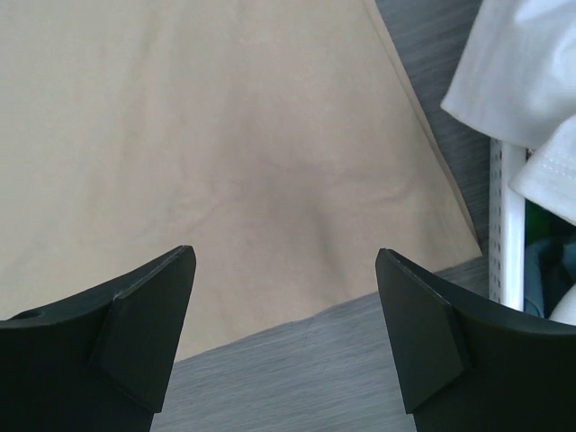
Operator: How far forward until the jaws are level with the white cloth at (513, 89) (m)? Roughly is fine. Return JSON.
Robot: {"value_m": 0.06}
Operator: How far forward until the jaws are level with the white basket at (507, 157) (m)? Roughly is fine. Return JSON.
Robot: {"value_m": 0.05}
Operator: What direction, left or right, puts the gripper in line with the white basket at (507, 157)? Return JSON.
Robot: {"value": "right"}
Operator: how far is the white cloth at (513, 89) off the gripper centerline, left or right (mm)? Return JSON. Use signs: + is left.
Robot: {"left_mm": -103}
